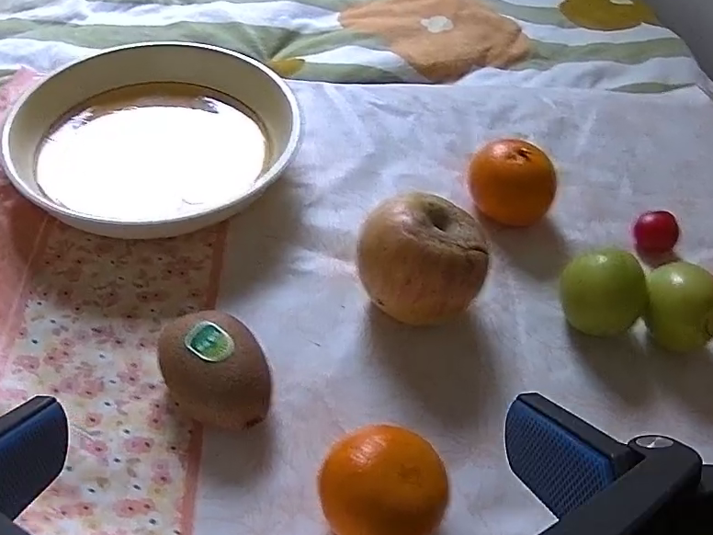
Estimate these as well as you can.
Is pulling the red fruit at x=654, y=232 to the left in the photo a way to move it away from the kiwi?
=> no
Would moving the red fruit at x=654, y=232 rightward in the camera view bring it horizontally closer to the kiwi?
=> no
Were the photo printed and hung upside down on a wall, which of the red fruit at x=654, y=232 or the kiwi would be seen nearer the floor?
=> the red fruit
